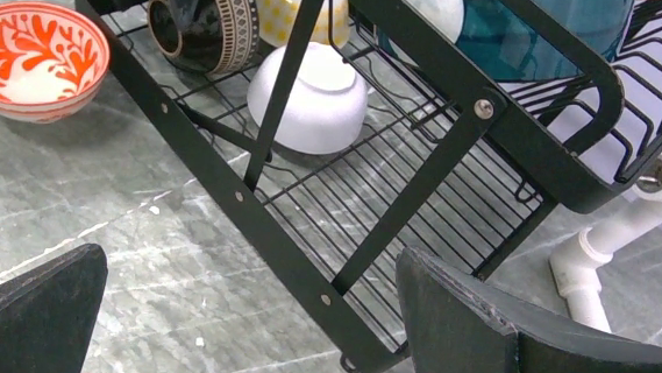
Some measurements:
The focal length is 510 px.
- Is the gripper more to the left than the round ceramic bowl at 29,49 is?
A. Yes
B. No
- B.
